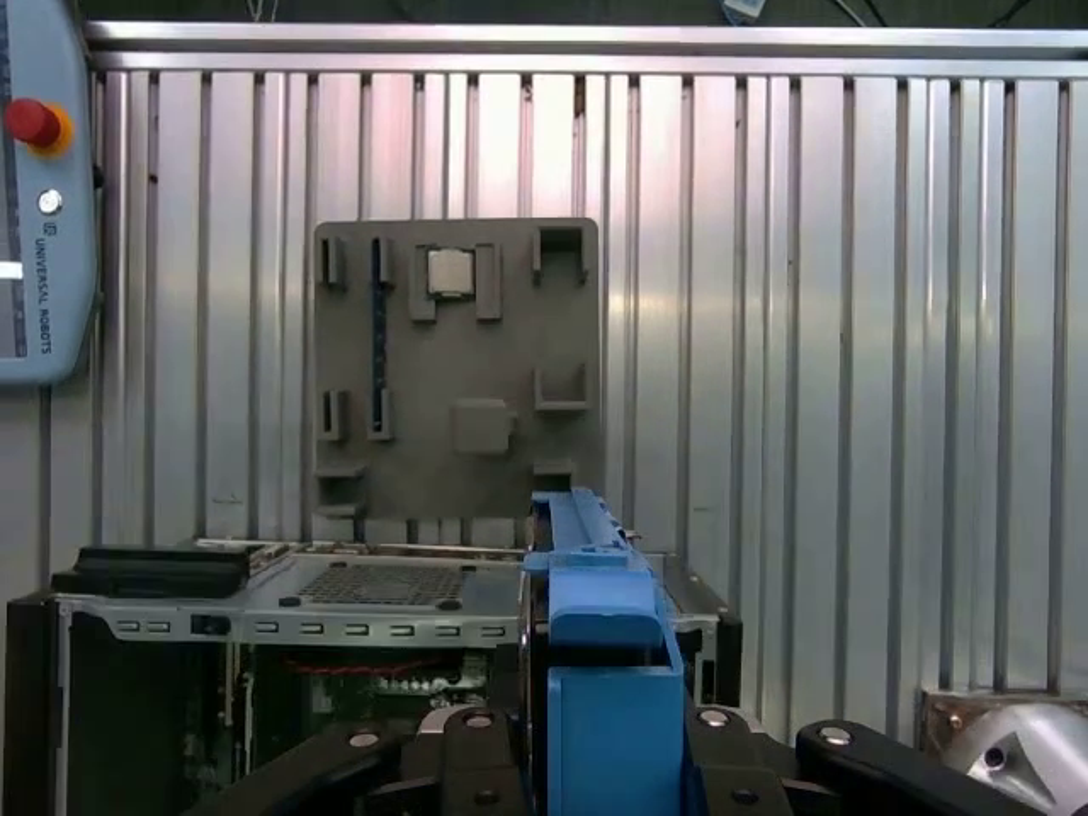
is a 4.6 centimeters opening between the fingers too small for the small silver chip? (Y/N) -> N
To put the grey fixture tray located at (461, 374) at the open computer case located at (339, 585), which way in the frame must it move? Answer with up or down. -> down
To be centred horizontally in the shot, must the open computer case located at (339, 585) move to the right or to the left? -> right
In camera-relative terms, what left/right, up/down and forward/back movement carries the small silver chip located at (451, 271) to the position of the grey fixture tray located at (461, 374)? [cm] Use signs: + is right and up and forward. -> (+0.6, -7.4, +0.9)
